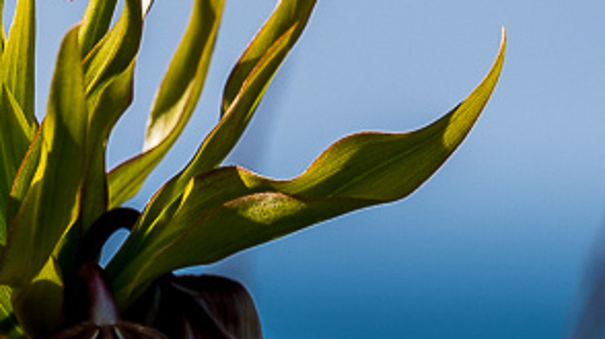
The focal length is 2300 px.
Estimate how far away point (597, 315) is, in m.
0.441
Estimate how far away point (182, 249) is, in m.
0.331
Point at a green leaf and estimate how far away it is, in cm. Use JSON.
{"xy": [293, 200], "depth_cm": 32.4}
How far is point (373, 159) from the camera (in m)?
0.328
